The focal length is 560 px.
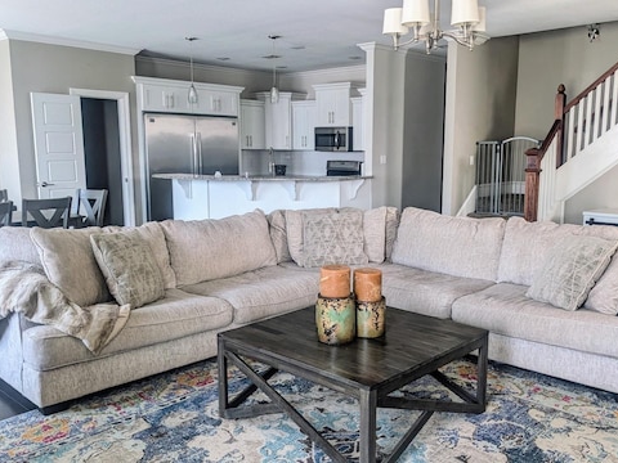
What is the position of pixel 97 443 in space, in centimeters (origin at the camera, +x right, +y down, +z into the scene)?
(-96, 96, 260)

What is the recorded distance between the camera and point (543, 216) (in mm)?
5990

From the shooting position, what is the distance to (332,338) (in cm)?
255

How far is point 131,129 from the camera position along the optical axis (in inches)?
309

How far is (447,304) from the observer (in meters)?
3.48

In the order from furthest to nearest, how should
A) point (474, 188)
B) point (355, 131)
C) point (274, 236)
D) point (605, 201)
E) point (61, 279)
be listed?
point (355, 131) → point (474, 188) → point (605, 201) → point (274, 236) → point (61, 279)

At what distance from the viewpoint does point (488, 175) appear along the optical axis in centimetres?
702

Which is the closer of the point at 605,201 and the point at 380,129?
the point at 605,201

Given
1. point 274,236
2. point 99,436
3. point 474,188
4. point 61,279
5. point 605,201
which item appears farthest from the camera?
point 474,188

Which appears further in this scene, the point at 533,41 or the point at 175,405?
the point at 533,41

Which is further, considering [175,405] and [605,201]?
[605,201]

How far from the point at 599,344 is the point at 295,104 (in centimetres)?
727

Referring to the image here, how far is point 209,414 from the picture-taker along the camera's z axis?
9.39 ft

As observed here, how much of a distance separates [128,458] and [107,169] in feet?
23.7

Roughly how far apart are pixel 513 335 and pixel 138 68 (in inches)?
273

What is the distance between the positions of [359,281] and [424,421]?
28.1 inches

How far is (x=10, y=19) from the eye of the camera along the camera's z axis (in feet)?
19.5

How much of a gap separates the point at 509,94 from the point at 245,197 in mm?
3941

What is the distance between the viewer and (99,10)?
17.8 ft

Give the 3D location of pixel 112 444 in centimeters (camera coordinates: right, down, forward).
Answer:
(-88, 96, 259)

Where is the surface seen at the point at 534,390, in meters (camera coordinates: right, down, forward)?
(1.26, 0.89, 3.04)

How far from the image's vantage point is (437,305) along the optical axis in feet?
11.6

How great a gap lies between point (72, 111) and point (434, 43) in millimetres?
4976
